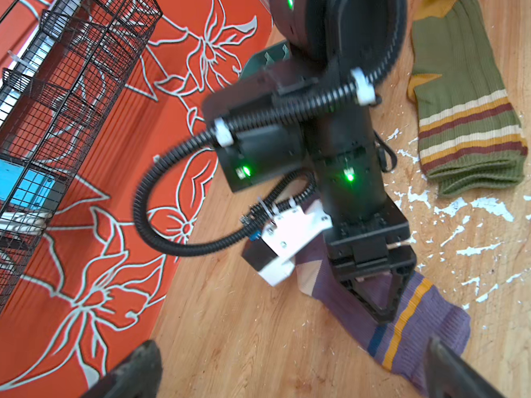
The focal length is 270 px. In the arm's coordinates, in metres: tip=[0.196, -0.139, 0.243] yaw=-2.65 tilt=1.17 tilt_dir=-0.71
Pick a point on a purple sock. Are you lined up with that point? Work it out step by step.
Purple sock: at (421, 321)
Where the gripper would land, going straight down: (453, 370)
Offset right in the picture: about -0.015 m
Offset up in the picture: about 0.040 m
Picture right, in the arm's axes = (cos(yaw), sin(yaw)) = (cos(-2.65), sin(-2.65)) = (-0.882, -0.472)
Picture up, in the arm's axes = (-sin(yaw), cos(yaw)) = (0.472, -0.882)
Move = offset right * picture right + offset up * picture up = -0.015 * (-0.882, -0.472) + 0.040 * (0.472, -0.882) = (0.032, -0.028) m
Target = tip + move = (0.196, -0.139) + (0.032, -0.028) = (0.228, -0.167) m
Distance to move = sqrt(0.032^2 + (-0.028)^2) = 0.043 m
Lined up (within 0.02 m)? 0.043 >= 0.02, so no
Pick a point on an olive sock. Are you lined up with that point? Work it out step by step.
Olive sock: at (467, 113)
Where the gripper would land, going straight down: (453, 370)
Offset right in the picture: about 0.092 m
Offset up in the picture: about 0.242 m
Picture right, in the arm's axes = (cos(yaw), sin(yaw)) = (cos(-2.65), sin(-2.65)) = (-0.882, -0.472)
Picture up, in the arm's axes = (-sin(yaw), cos(yaw)) = (0.472, -0.882)
Move = offset right * picture right + offset up * picture up = 0.092 * (-0.882, -0.472) + 0.242 * (0.472, -0.882) = (0.033, -0.257) m
Target = tip + move = (0.196, -0.139) + (0.033, -0.257) = (0.229, -0.396) m
Distance to move = sqrt(0.033^2 + (-0.257)^2) = 0.259 m
Lined up (within 0.02 m)? 0.259 >= 0.02, so no
